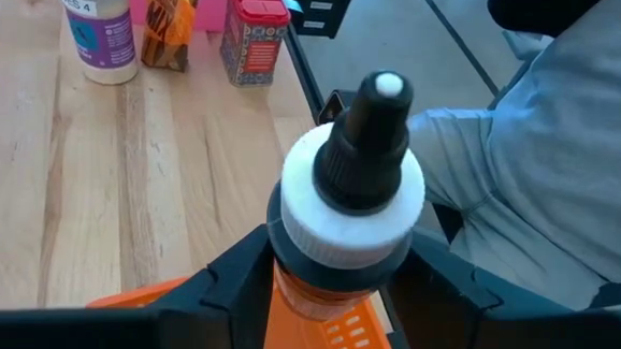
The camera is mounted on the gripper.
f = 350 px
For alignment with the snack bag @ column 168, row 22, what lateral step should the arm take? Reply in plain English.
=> The TCP must translate sideways to align with the snack bag @ column 168, row 22, by 4.7 inches to the left.
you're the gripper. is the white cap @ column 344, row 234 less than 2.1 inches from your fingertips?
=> yes
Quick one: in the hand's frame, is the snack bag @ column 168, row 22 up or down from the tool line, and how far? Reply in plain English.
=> The TCP, moving up or down in the tool frame to center on the snack bag @ column 168, row 22, needs to go 3.0 inches up.
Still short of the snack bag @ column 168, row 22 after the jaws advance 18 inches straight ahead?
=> no
